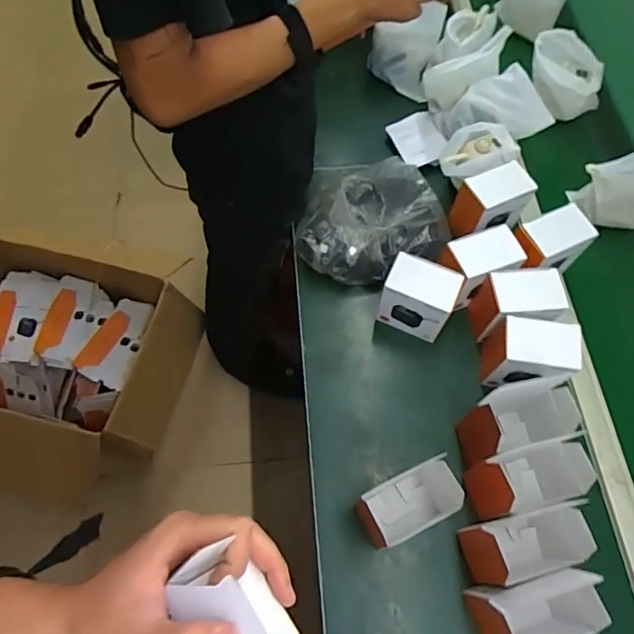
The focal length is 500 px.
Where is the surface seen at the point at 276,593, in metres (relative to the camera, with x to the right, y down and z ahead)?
(-0.025, 0.173, 0.311)

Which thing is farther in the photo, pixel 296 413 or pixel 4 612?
pixel 296 413

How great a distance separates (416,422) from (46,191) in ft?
6.270

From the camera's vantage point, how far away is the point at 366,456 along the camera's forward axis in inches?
28.67

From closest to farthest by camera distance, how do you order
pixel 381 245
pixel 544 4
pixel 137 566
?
pixel 137 566, pixel 381 245, pixel 544 4

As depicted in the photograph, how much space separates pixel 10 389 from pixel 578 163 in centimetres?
141.7

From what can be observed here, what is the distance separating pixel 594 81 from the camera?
830 millimetres

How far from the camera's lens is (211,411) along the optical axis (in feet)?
4.685

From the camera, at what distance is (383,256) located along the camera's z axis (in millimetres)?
799

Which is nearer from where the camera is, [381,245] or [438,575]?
[438,575]

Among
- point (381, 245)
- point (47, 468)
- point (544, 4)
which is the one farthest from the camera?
point (47, 468)

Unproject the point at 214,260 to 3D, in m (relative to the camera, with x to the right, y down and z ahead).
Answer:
(-0.228, -0.127, 1.104)

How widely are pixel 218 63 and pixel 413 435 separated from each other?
1.793 ft

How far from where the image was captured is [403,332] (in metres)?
0.770

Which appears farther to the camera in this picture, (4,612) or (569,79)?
(569,79)

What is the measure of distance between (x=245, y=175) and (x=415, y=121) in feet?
1.124

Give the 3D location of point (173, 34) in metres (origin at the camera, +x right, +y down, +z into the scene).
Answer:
(-0.139, -0.274, 0.483)

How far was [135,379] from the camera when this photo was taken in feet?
4.356

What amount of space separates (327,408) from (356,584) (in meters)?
0.239

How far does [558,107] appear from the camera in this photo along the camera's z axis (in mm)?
949

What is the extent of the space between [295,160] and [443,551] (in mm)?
627

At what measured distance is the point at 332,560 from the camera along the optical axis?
2.166ft

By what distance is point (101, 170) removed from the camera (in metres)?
1.982
